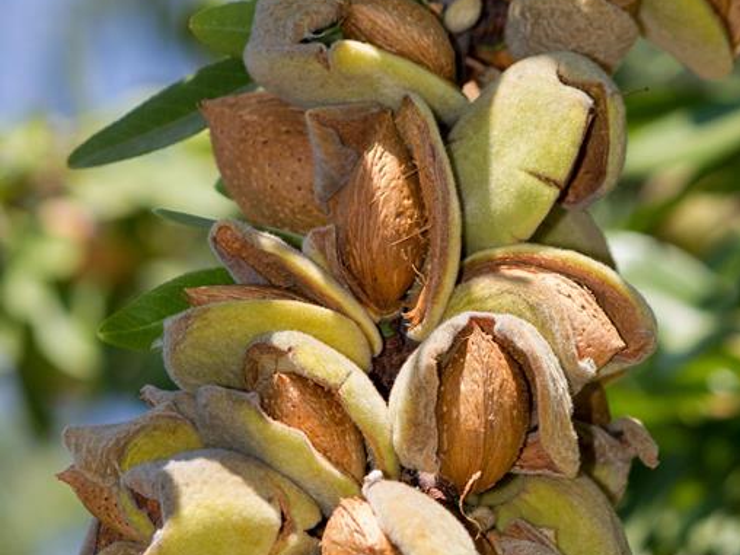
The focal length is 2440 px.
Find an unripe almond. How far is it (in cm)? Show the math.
Pixel: (481, 411)
Endpoints: (478, 491), (482, 328)
Span in the image = sqrt((482 - 478)**2 + (491 - 328)**2) = 163 px
Real span ~ 3.2 cm
Depth = focal length * real span / span in the image = 2440 * 3.2 / 163 = 47.9 cm
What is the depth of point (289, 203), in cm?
53.6
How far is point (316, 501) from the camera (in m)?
0.483
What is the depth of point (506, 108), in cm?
50.6
